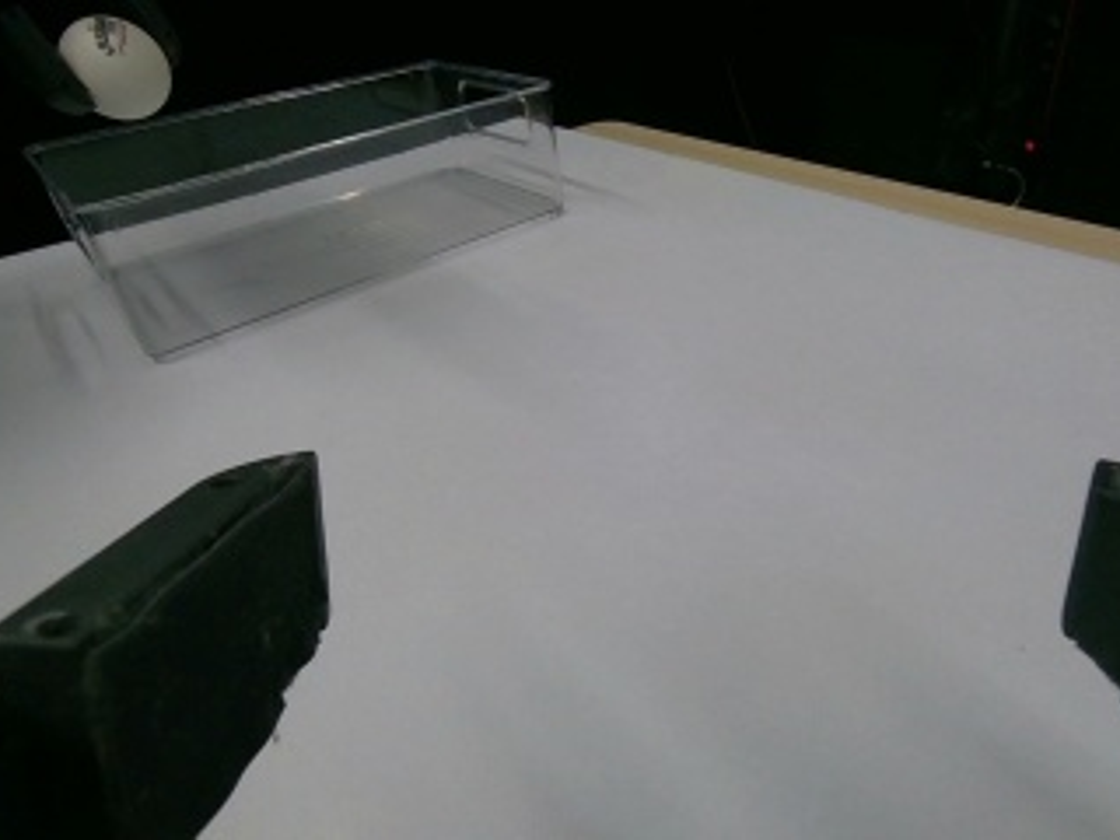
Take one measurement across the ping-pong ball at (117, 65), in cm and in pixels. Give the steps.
Physical span ≈ 3.3 cm
Opposite edges: (85, 86), (152, 43)
Apparent span = √((152 − 85)² + (86 − 43)²) = 80 px
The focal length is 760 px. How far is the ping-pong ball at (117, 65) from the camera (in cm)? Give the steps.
Depth = focal length × physical span / apparent span = 760 × 3.3 / 80 = 31.4 cm
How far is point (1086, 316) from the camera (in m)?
0.33
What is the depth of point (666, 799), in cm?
17.1
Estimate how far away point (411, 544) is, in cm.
24.9
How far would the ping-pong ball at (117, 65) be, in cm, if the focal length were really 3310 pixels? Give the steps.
Depth = focal length × physical span / apparent span = 3310 × 3.3 / 80 = 136.5 cm
